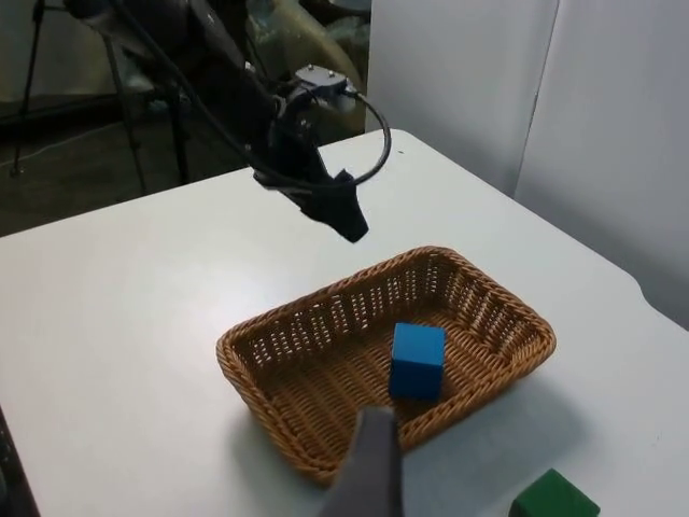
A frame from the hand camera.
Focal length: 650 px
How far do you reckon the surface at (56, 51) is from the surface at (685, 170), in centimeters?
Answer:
That's roughly 249.0 centimeters.
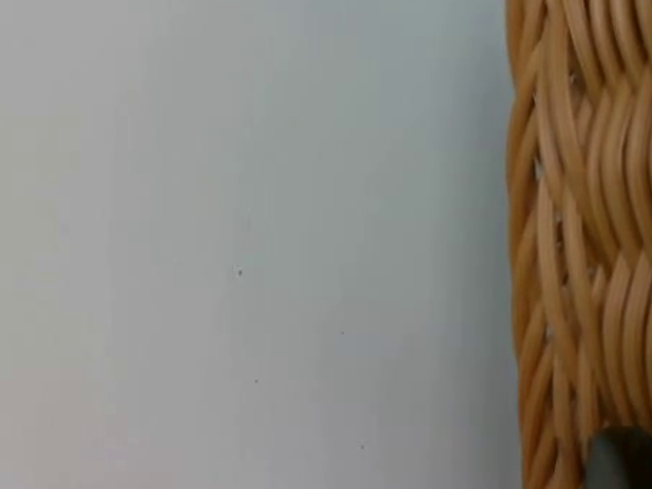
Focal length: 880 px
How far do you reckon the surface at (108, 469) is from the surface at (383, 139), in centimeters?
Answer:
That's roughly 13.2 centimeters.
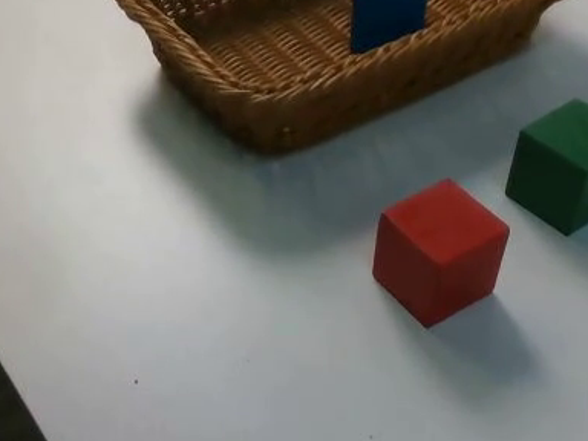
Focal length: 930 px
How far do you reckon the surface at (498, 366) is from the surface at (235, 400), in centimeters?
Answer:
That's roughly 14.0 centimeters.
